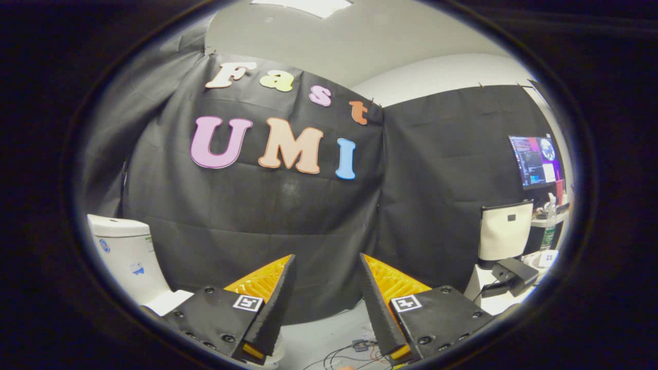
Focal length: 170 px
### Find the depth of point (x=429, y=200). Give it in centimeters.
around 99.8 cm

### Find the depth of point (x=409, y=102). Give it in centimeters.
around 124.9 cm

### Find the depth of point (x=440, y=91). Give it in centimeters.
around 110.9 cm

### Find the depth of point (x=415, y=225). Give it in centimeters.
around 103.3 cm

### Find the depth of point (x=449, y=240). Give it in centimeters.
around 82.8 cm

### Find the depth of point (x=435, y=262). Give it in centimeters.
around 86.2 cm

